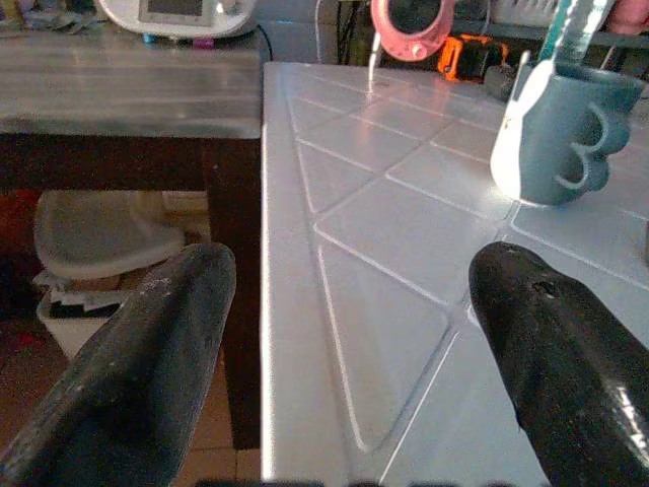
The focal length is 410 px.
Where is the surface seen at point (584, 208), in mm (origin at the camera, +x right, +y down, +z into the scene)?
(205, -27, 320)

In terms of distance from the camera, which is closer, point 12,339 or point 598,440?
point 598,440

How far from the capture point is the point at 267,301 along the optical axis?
0.209 metres

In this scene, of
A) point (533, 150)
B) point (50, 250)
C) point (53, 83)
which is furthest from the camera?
point (50, 250)

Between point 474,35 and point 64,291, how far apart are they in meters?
0.917

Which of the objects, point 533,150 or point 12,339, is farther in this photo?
point 12,339

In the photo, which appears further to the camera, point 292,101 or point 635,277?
point 292,101

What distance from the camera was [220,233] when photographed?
48.6cm

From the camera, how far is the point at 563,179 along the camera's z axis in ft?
0.929

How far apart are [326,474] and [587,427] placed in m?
0.100

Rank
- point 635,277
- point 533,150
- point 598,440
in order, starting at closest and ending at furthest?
point 598,440 < point 635,277 < point 533,150

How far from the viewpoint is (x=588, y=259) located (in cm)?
26.1

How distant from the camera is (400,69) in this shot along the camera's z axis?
695 millimetres

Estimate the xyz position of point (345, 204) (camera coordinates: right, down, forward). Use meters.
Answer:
(0.014, -0.027, 0.293)

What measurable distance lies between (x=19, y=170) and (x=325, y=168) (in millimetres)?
319

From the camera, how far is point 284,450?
0.145 m

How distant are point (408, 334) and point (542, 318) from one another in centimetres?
12.5

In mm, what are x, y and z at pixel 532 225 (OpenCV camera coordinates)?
(148, -12, 290)

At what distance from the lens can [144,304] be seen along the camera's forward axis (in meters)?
0.069

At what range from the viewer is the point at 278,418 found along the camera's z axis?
0.508 ft

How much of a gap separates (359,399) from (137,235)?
85.6 centimetres

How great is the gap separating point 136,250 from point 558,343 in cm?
92.6

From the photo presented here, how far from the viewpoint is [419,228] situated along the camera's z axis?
27.3cm
